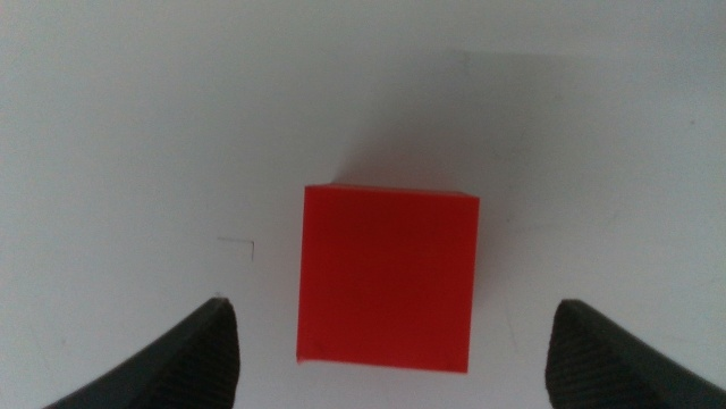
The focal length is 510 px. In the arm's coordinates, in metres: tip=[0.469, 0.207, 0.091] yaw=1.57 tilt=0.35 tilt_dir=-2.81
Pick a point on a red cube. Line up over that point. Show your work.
Red cube: pixel (389, 238)
Where the gripper would land: (397, 313)
Error right in the image ≈ -0.003 m
Error up in the image ≈ 0.021 m
Image right, in the arm's axes = (cos(yaw), sin(yaw)) = (cos(1.57), sin(1.57)) = (0.001, 1.000)
Image up, in the arm's axes = (-sin(yaw), cos(yaw)) = (-1.000, 0.001)
Move = error right * image right + error up * image up = -0.003 * (0.001, 1.000) + 0.021 * (-1.000, 0.001) = (-0.021, -0.003) m
New position = tip + move = (0.469, 0.207) + (-0.021, -0.003) = (0.448, 0.204) m
Distance to move = sqrt((-0.021)^2 + (-0.003)^2) = 0.021 m
Lined up before moving (within 0.02 m)? 0.021 >= 0.02, so no
